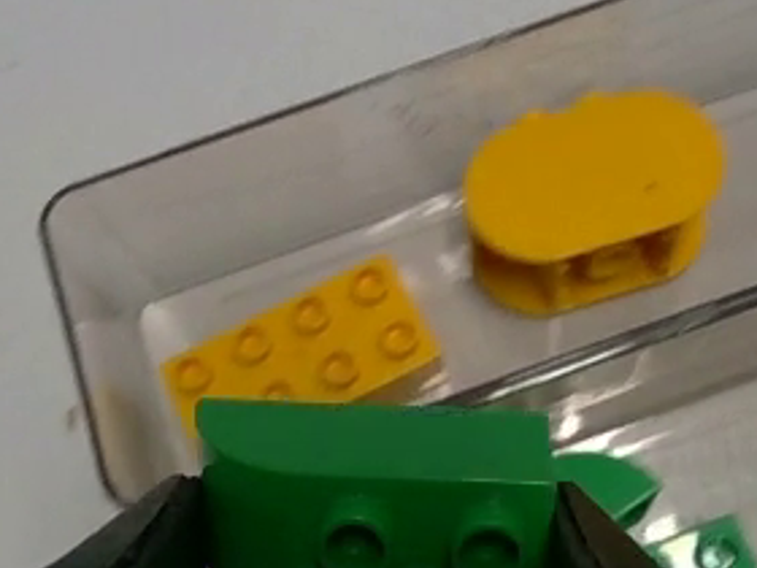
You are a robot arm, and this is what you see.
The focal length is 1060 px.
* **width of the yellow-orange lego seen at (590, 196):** 6.3 centimetres
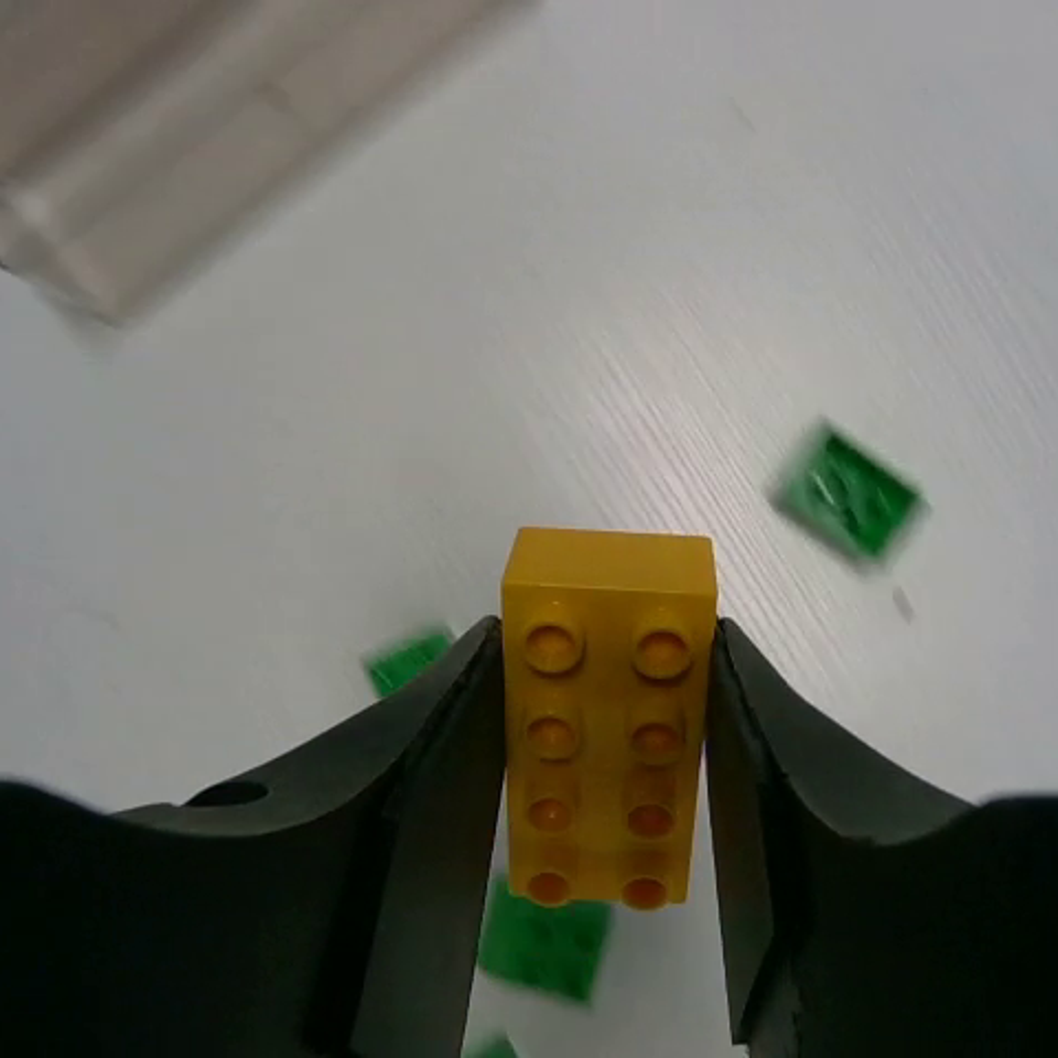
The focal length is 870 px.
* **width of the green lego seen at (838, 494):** 4.8 centimetres
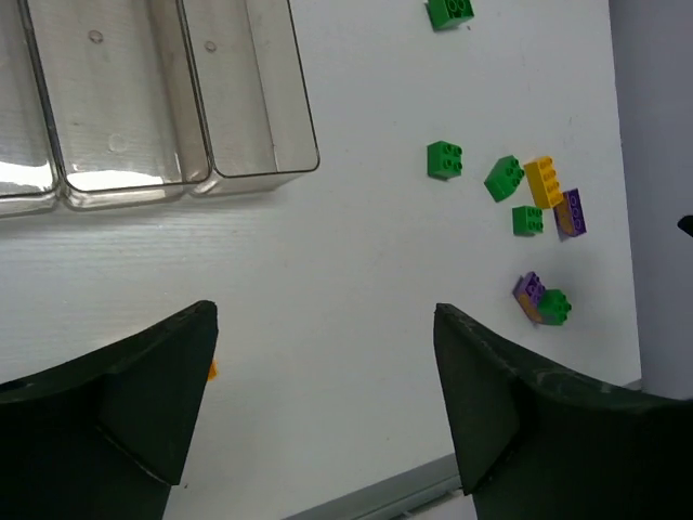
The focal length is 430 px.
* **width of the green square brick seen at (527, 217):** 3.7 centimetres
